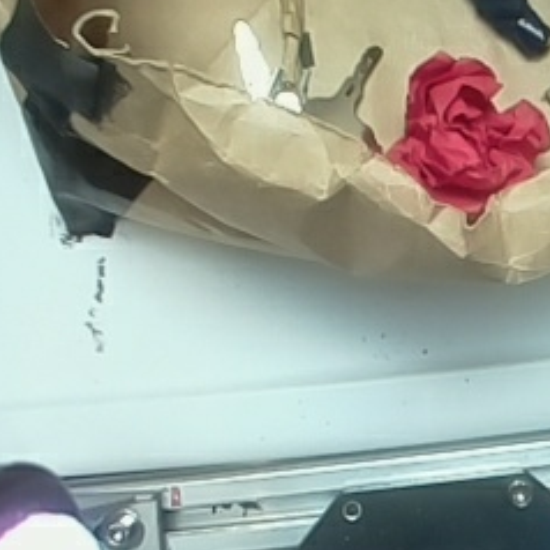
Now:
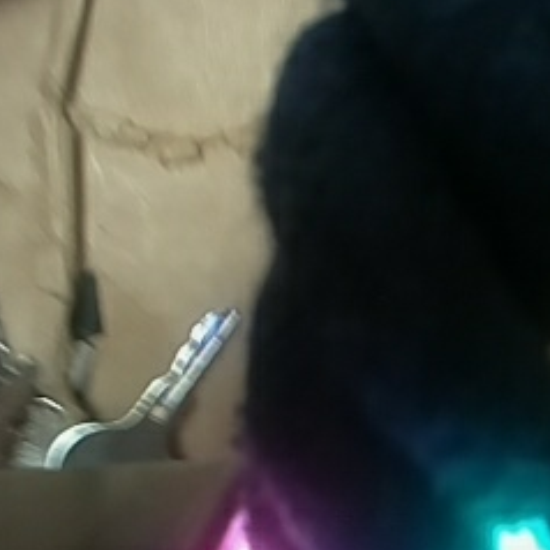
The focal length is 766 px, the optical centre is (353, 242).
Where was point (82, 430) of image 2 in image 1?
[303, 112]
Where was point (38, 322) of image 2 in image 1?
[282, 54]
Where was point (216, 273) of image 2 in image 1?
[369, 29]
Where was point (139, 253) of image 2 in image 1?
[331, 21]
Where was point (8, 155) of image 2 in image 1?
out of view
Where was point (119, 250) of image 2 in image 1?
[319, 20]
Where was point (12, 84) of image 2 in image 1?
out of view
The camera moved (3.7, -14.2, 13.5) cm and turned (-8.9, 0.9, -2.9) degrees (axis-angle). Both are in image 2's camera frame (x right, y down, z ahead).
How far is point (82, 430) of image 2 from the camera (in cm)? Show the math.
In image 1: (303, 112)
Lens distortion: small
Without the rotation = (303, 112) rotated by (8.9, -0.9, 2.9) degrees = (299, -18)
Shift in y = -18 - 430 = -448 px
Pixels from centre = -18 - 242 = -260 px
Depth = (focal length · move down - pixels from centre · move ahead) / shift = (766 · (-14.2) - (-260) · 13.5) / (-448) = (-10877.2 - (-3510)) / (-448) = -7367.2 / (-448) = 16.4 cm
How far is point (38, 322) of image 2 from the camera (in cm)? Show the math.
In image 1: (282, 54)
Lens distortion: small
Without the rotation = (282, 54) rotated by (8.9, -0.9, 2.9) degrees = (279, -83)
Shift in y = -83 - 322 = -405 px
Pixels from centre = -83 - 242 = -325 px
Depth = (focal length · move down - pixels from centre · move ahead) / shift = (766 · (-14.2) - (-325) · 13.5) / (-405) = (-10877.2 - (-4387.5)) / (-405) = -6489.7 / (-405) = 16.0 cm
